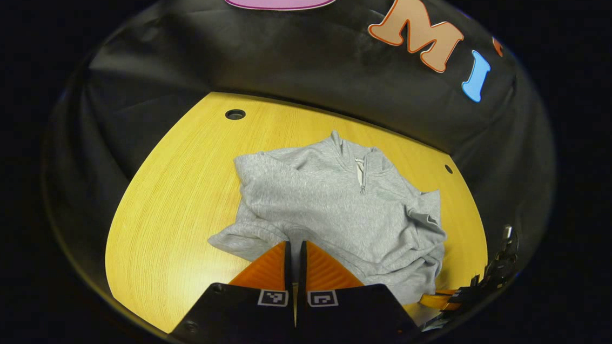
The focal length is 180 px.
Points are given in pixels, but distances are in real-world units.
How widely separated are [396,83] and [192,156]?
1.724ft

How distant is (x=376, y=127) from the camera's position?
0.558 meters

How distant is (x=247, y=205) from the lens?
239mm

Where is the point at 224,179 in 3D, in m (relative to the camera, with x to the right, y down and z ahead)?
(-0.139, 0.015, 0.272)

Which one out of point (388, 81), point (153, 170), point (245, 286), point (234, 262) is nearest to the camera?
point (245, 286)

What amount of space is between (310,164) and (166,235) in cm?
28.9

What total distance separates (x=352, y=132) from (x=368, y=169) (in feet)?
0.587

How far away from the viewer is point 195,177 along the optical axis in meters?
0.257

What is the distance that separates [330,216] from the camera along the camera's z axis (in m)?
0.269

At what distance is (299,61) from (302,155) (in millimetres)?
270

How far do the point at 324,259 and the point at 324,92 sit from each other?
1.513 feet

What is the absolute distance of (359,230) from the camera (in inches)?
10.49

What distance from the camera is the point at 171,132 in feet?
0.990

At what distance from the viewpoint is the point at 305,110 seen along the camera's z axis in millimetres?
493

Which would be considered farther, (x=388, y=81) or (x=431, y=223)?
(x=388, y=81)

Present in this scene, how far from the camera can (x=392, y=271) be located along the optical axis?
0.219 m

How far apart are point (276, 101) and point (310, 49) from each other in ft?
0.737

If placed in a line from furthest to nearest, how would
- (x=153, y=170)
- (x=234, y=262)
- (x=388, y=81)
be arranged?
(x=388, y=81) > (x=153, y=170) > (x=234, y=262)

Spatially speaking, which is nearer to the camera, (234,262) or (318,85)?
(234,262)

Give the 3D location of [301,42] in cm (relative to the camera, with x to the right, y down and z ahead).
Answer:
(-0.6, -32.7, 28.1)

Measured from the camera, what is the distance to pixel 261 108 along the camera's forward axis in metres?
0.445

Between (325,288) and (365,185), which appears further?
(365,185)

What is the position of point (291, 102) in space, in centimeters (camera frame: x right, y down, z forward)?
(-4.2, -24.6, 50.1)
